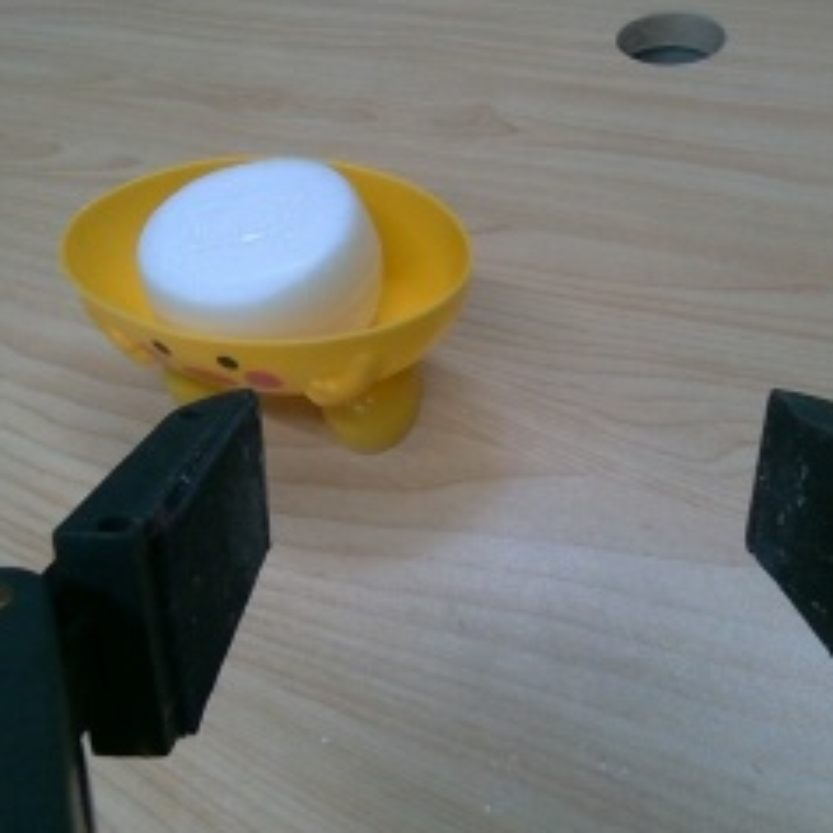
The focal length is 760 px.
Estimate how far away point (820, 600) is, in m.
0.09
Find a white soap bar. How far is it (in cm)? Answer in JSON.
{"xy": [260, 246], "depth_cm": 20.0}
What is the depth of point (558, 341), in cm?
25.1
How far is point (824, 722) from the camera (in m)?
0.17
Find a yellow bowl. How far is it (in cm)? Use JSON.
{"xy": [351, 369], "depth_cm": 19.4}
